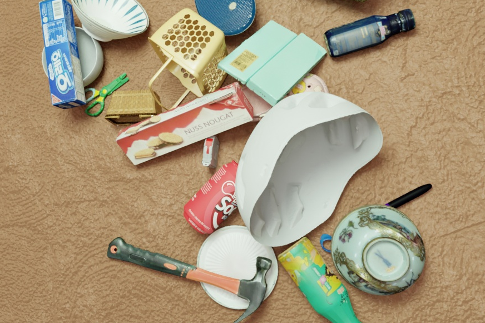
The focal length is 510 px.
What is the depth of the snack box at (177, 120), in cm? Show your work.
Endpoints: (122, 151), (247, 99)
Physical size ≈ 26.2 cm
Apparent size = sqrt((247 - 122)^2 + (151 - 99)^2) = 135 px
Depth = focal length * physical size / apparent size = 510 * 26.2 / 135 = 99.0 cm
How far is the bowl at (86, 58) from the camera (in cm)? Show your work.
Endpoints: (41, 56), (103, 56)
Physical size ≈ 13.5 cm
Apparent size = 103 - 41 = 62 px
Depth = focal length * physical size / apparent size = 510 * 13.5 / 62 = 111.0 cm
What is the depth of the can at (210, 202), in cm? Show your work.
Endpoints: (237, 164), (185, 219)
Physical size ≈ 14.6 cm
Apparent size = sqrt((237 - 185)^2 + (219 - 164)^2) = 76 px
Depth = focal length * physical size / apparent size = 510 * 14.6 / 76 = 98.0 cm
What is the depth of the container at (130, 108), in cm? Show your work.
Endpoints: (105, 113), (162, 111)
Physical size ≈ 11.7 cm
Apparent size = sqrt((162 - 105)^2 + (113 - 111)^2) = 57 px
Depth = focal length * physical size / apparent size = 510 * 11.7 / 57 = 104.7 cm
